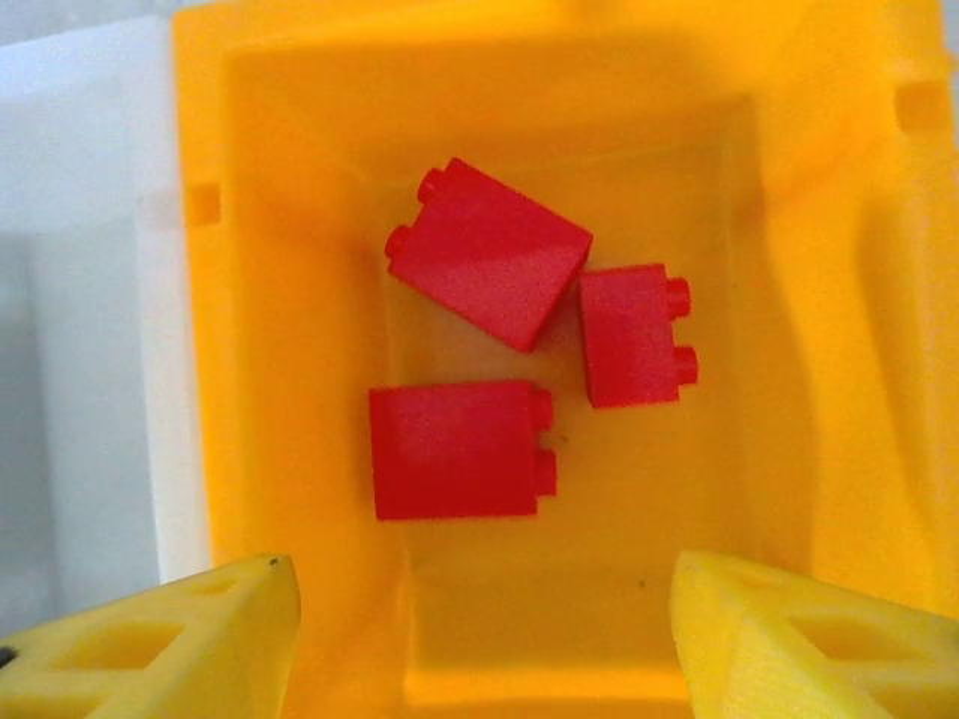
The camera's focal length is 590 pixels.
**Question:** What is the vertical displacement of the orange bin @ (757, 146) from the gripper axis in the gripper's frame?
(a) down by 5.7 centimeters (b) up by 5.7 centimeters
**Answer:** (b)

**Question:** How far left or right should I steer the arm to line up with the orange bin?
(a) right by 6.5 centimeters (b) left by 6.5 centimeters
**Answer:** (a)

**Question:** how much further does the gripper need to advance to be level with the orange bin
(a) 7.8 centimeters (b) 4.9 centimeters (c) 3.0 centimeters (d) 1.9 centimeters
**Answer:** (a)

